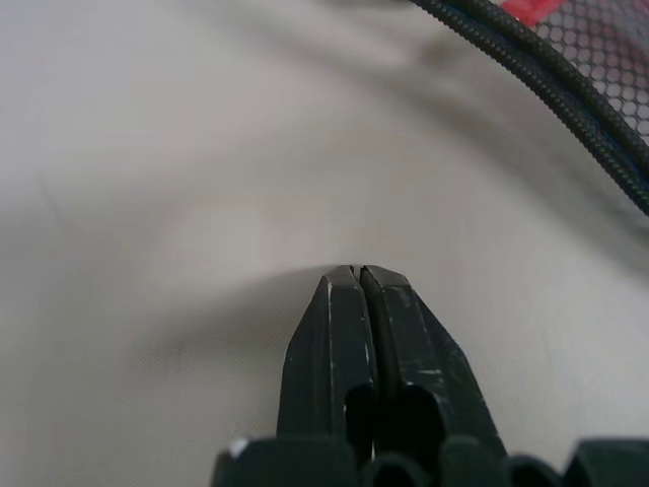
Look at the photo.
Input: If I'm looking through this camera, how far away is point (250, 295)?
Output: 98 millimetres
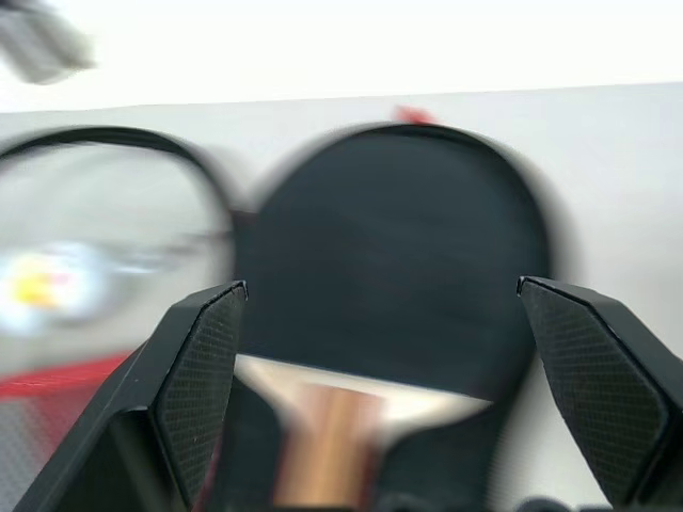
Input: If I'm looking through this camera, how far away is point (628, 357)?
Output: 67 millimetres
